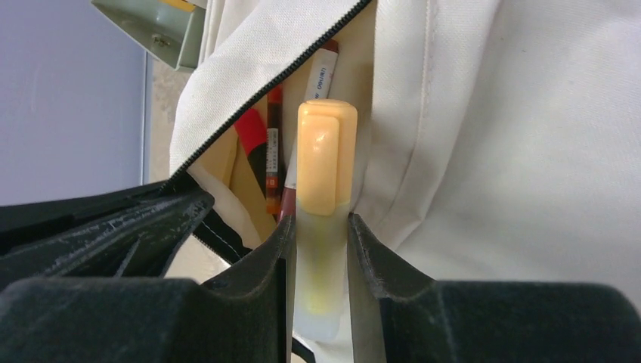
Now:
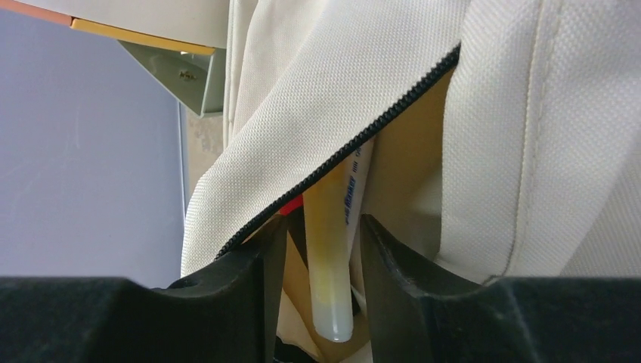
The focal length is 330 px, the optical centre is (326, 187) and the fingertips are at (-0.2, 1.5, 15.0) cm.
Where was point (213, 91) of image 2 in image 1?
[190, 45]
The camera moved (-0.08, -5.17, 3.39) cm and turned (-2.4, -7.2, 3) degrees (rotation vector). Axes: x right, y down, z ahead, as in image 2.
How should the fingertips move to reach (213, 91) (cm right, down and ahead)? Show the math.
Same point in image 1: (190, 45)
Lens distortion: small
Corrected for the turn = (190, 45) rotated by (2.4, 7.2, -3) degrees = (227, 41)
Shift in y = 41 − 91 = -50 px
Pixels from centre = 41 − 187 = -146 px
Depth = (focal length × move down − pixels from centre × move ahead) ÷ shift = (330 × (-5.17) − (-146) × 3.39) ÷ (-50) = (-1706.1 − (-494.94)) ÷ (-50) = -1211.16 ÷ (-50) = 24.2 cm
Right of the camera = (x − centre x) × depth ÷ focal length = (213 − 326) × 24.2 ÷ 330 = -8.3 cm
Down from the camera = (y − centre y) × depth ÷ focal length = (91 − 187) × 24.2 ÷ 330 = -7.0 cm
Offset = (right, down, depth) − fingertips = (-8.3, -7.0, 24.2) − (-0.2, 1.5, 15.0) = (-8.1, -8.5, 9.2) cm
Between the fingers? no
